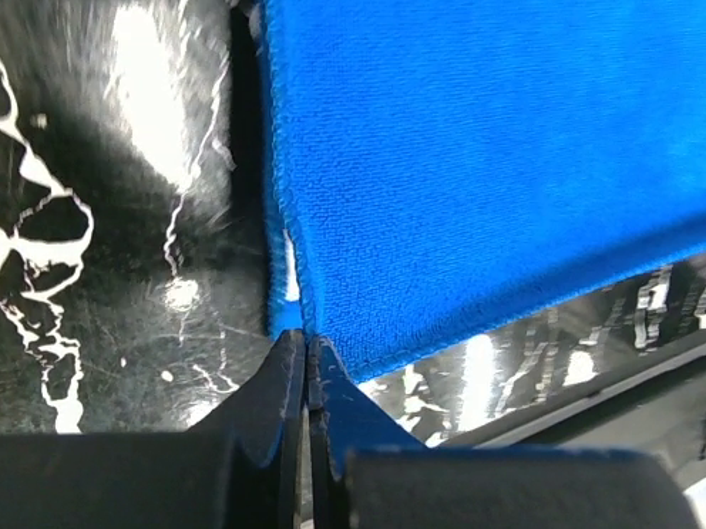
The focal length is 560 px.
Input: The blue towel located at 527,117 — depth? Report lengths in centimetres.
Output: About 19.6 centimetres.
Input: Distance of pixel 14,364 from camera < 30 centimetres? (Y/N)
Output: Y
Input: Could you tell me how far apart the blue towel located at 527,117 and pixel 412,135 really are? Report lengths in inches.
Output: About 1.9 inches.
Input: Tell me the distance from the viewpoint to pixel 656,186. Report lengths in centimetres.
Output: 25.0 centimetres or so.
